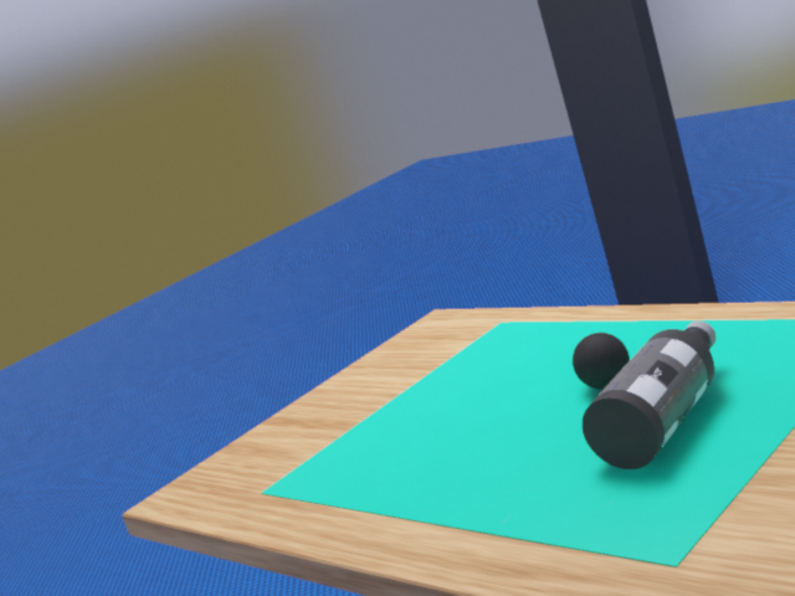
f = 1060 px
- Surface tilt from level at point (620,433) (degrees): 90°
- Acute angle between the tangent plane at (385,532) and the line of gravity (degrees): 90°
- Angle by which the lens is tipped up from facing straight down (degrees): 75°
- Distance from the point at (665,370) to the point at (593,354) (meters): 0.13 metres
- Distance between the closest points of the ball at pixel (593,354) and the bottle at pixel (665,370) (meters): 0.03 metres
